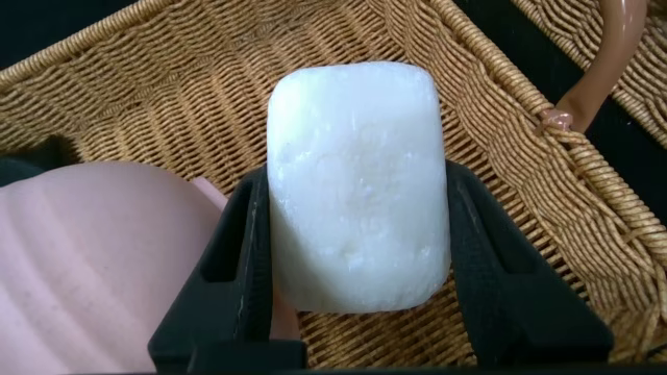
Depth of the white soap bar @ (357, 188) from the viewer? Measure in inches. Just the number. 4
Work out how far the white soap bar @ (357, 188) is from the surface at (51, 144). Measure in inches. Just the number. 10
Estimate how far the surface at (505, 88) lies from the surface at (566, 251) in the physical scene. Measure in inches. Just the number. 4
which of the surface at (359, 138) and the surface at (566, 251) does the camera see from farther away surface at (566, 251)
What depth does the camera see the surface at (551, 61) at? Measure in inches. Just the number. 9
